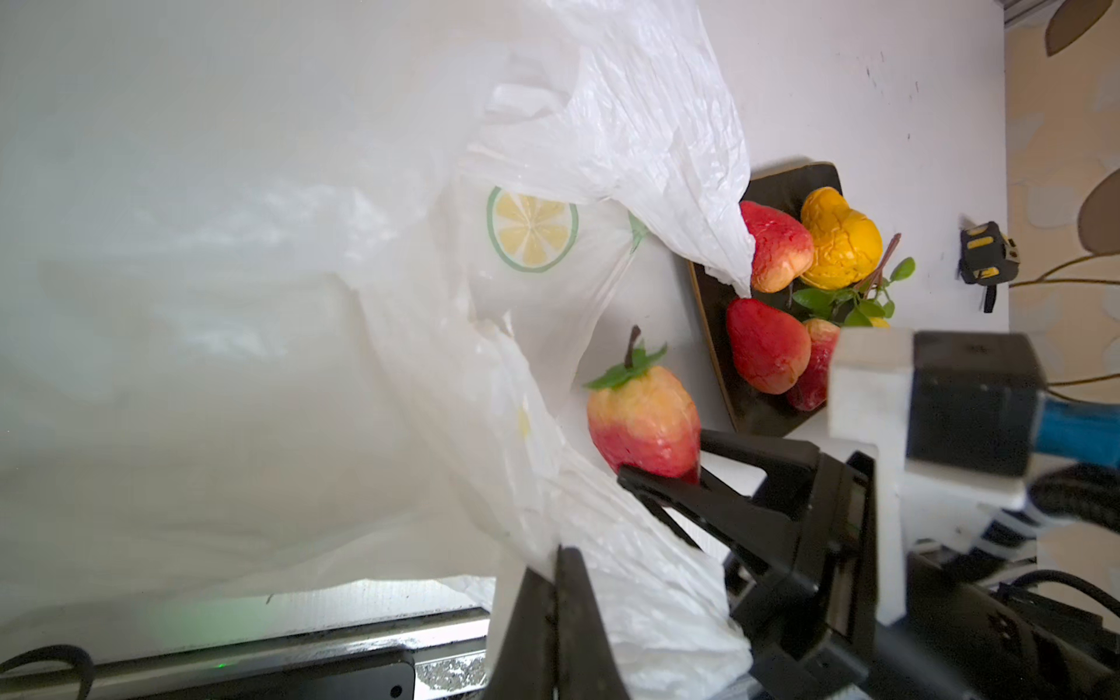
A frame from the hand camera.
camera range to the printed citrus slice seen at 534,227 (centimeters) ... 26.5
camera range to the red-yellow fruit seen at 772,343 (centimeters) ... 31.4
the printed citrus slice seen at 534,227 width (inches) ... 2.4
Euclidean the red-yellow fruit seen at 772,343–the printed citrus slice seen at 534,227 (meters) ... 0.208
